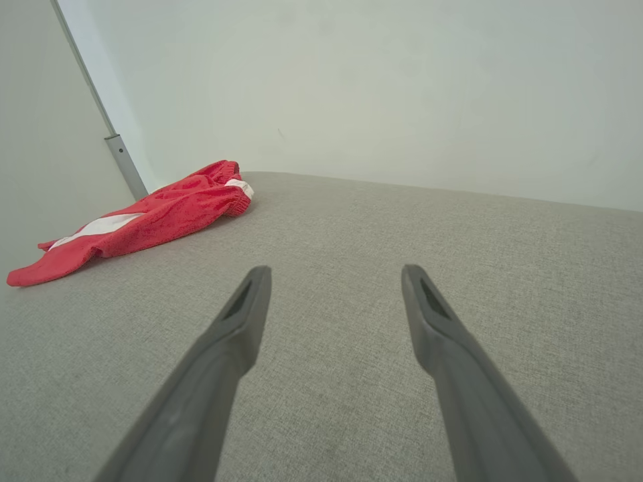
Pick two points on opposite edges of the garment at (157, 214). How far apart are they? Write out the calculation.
Real size ≈ 27.3 cm
Edges: (40, 259), (245, 182)
Size in pixels = √((245 - 40)² + (259 - 182)²) = 219 px
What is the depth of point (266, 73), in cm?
65.4
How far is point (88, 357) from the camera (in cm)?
24.6
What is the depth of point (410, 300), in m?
0.095
